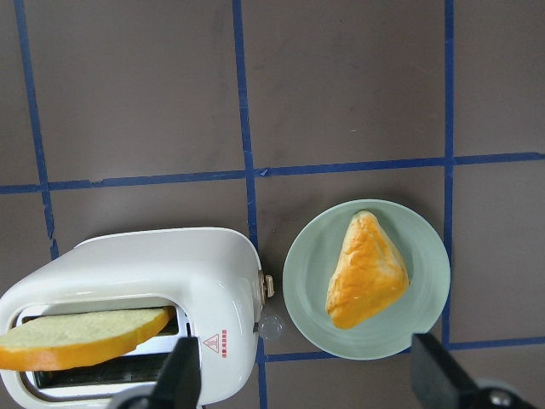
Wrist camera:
Question: between pixel <101, 258> and pixel <11, 262> which is further from camera
Answer: I'd go with pixel <11, 262>.

Question: How far back from the lens is pixel <94, 137>?
Answer: The camera is 46.3 centimeters from pixel <94, 137>.

Question: What is the distance between the camera and pixel <77, 171>?
Answer: It's about 46.9 centimeters away.

Question: From this vantage point, how far off is pixel <314, 294>?
Answer: Roughly 49.5 centimeters.

Question: In the actual world, pixel <101, 258> is how far from pixel <90, 36>?
Answer: Somewhere around 25.4 centimeters.

